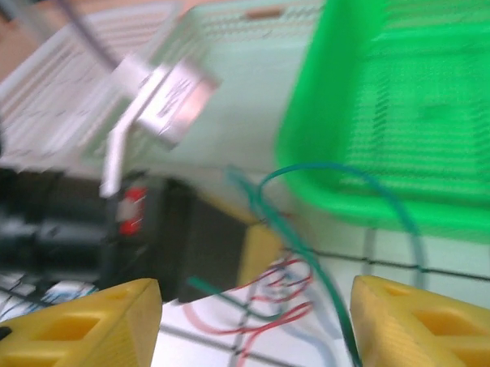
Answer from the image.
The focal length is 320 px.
L/R of the bright green basket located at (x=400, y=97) w.r.t. gripper = right
forward distance from the gripper tips along the gripper's axis to the bright green basket = 12.8in
